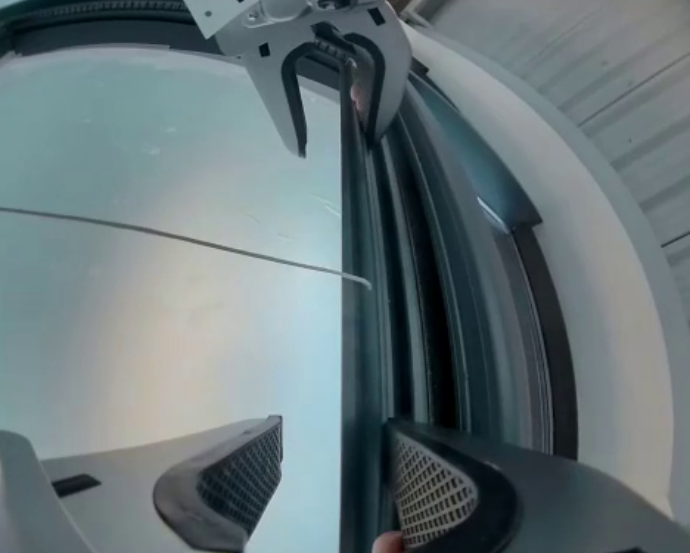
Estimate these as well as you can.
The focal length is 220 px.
What's the camera depth reading for the spot at (215, 307)?
Roughly 14.3cm

What's the camera depth reading for the spot at (317, 105)?
Roughly 32.7cm

What's the camera depth reading for the spot at (524, 218)?
Roughly 67.5cm

